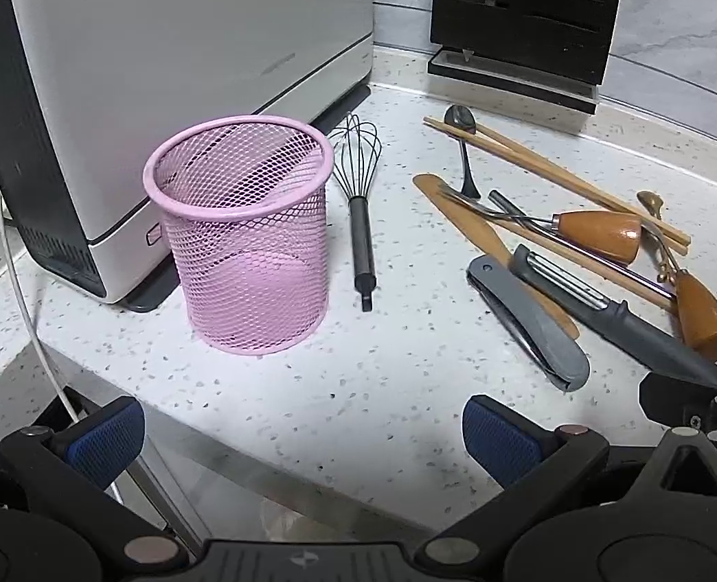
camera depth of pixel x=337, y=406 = 222 millimetres
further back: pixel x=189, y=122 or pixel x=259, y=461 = Pixel x=189, y=122
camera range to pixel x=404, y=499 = 192 millimetres
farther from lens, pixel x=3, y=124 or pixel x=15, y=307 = Pixel x=15, y=307
